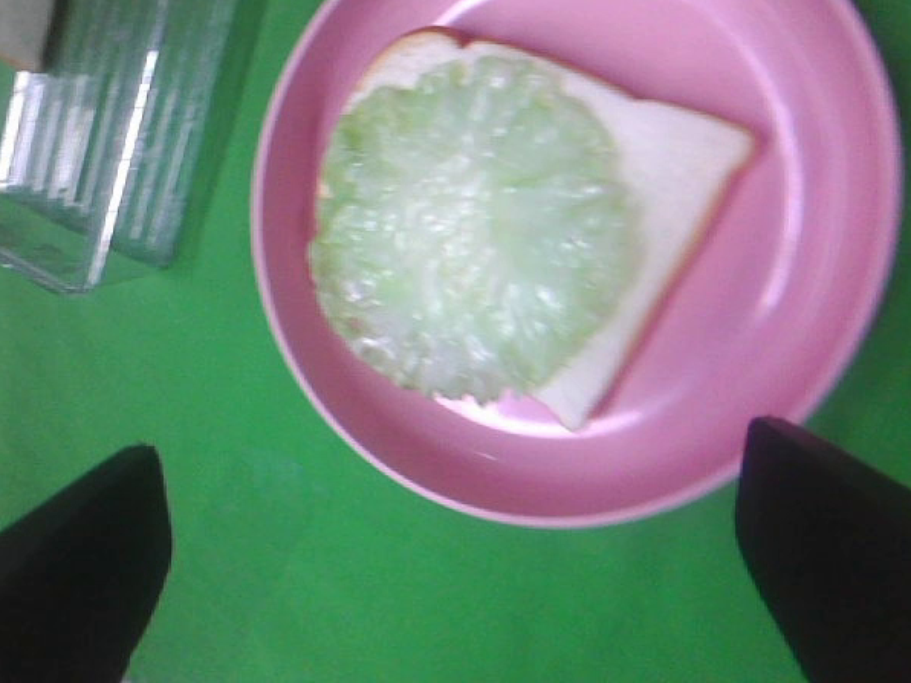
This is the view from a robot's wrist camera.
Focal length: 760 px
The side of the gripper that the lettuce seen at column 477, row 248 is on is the right.
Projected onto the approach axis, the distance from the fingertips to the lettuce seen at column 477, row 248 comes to 13.9 cm.
